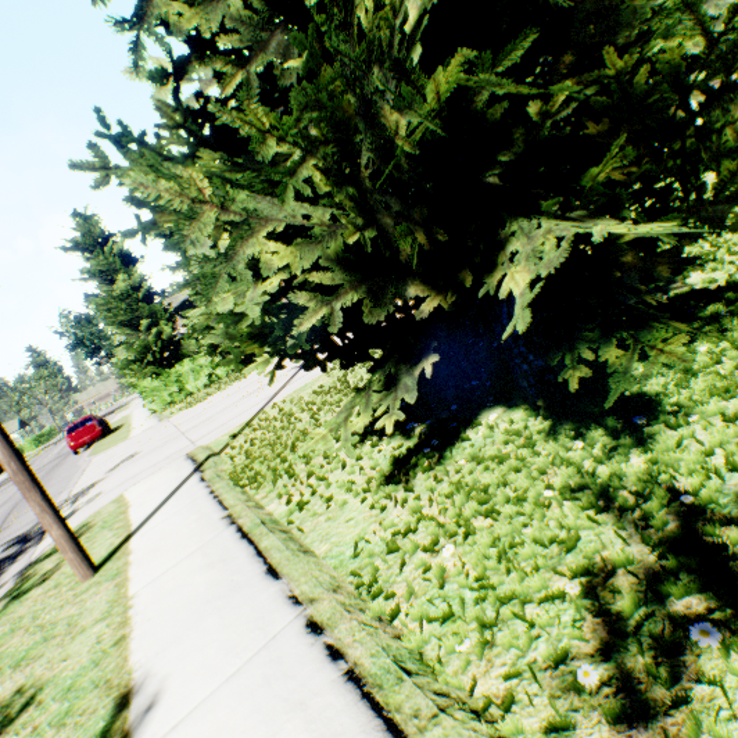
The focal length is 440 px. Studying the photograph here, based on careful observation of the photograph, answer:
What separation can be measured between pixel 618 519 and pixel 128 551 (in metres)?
5.66

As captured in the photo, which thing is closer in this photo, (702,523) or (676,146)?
(702,523)

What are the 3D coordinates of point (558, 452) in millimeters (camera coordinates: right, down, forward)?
(1401, 609, 3350)

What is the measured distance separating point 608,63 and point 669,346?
1.32m

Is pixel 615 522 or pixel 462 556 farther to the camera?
pixel 462 556

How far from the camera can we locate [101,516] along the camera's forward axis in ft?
26.7

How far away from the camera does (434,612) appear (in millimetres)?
2641

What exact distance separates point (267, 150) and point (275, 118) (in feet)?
0.78

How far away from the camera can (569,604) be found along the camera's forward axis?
7.31 ft

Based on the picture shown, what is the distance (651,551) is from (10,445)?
6268 mm

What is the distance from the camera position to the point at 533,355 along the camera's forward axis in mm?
4026

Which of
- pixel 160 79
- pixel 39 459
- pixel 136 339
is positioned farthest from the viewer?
pixel 39 459

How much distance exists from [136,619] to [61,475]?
18207 mm

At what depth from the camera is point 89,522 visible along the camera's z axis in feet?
26.9

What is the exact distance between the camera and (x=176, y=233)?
2016 mm

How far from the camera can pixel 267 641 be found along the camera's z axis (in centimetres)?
295

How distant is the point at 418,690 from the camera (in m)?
2.13

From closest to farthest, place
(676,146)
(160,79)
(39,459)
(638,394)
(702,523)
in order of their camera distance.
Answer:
(702,523) → (676,146) → (160,79) → (638,394) → (39,459)

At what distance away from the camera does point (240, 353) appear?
3.61m

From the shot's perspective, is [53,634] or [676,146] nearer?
[676,146]

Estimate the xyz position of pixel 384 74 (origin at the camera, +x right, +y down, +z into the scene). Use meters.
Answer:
(0.08, -1.46, 2.10)

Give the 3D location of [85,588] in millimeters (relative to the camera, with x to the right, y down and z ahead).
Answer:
(-3289, 2525, 5276)

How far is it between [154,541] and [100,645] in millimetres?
1797
